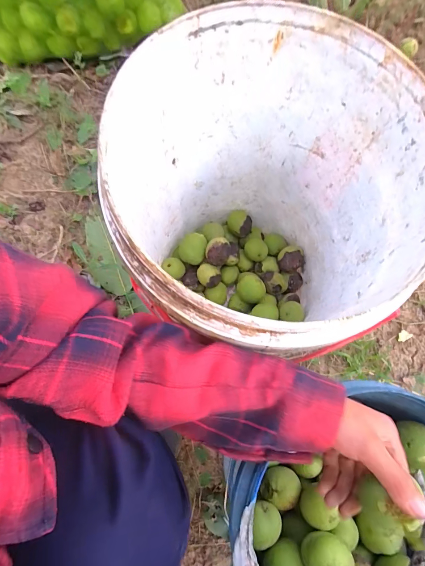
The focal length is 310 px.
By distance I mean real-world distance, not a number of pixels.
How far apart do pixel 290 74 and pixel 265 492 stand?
46.6cm

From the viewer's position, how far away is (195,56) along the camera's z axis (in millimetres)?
346

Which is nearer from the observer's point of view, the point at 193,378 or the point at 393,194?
the point at 193,378

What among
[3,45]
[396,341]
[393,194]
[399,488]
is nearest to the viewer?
[399,488]

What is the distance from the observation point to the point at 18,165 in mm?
745

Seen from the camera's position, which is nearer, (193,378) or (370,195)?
(193,378)

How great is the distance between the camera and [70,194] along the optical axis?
720 mm

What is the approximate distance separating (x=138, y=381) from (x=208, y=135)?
0.334 metres

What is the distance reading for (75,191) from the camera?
72.0 centimetres

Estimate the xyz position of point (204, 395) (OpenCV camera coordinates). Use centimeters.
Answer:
(-0.6, 9.1, 22.5)

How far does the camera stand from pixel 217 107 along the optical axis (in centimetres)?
40.8

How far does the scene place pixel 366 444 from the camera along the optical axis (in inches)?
7.67

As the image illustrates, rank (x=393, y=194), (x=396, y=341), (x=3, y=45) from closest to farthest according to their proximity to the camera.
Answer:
1. (x=393, y=194)
2. (x=396, y=341)
3. (x=3, y=45)

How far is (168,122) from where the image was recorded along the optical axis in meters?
0.380

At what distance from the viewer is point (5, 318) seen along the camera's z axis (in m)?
0.157

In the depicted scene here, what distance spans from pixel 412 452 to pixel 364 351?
266 mm

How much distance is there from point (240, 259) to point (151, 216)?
0.213 metres

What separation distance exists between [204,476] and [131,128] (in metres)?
0.511

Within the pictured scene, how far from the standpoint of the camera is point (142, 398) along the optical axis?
22.8 centimetres

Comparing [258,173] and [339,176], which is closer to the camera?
[339,176]

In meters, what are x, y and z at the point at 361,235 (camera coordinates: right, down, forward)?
(0.194, -0.053, 0.415)

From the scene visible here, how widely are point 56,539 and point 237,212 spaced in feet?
1.725

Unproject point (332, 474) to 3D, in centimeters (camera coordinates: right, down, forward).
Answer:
(10.5, 16.9, 23.7)
